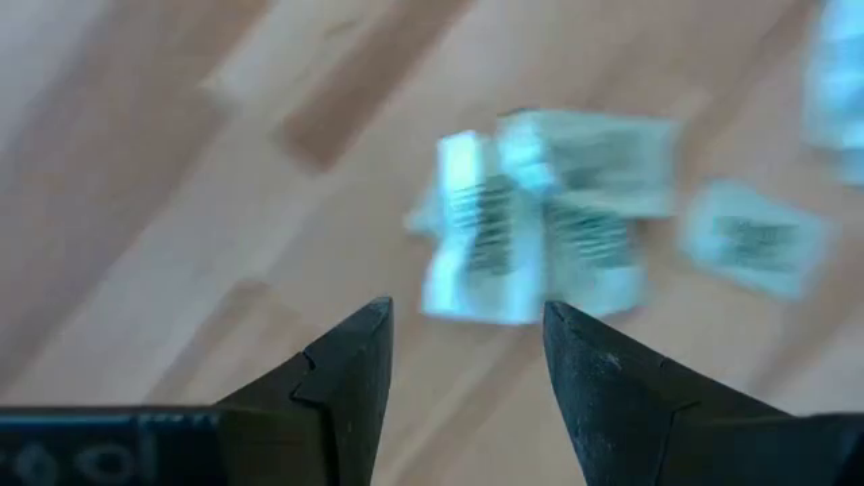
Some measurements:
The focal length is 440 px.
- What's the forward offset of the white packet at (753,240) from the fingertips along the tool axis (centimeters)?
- The white packet at (753,240) is 7.1 centimeters ahead.
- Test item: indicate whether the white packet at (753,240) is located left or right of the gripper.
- Right, that's it.
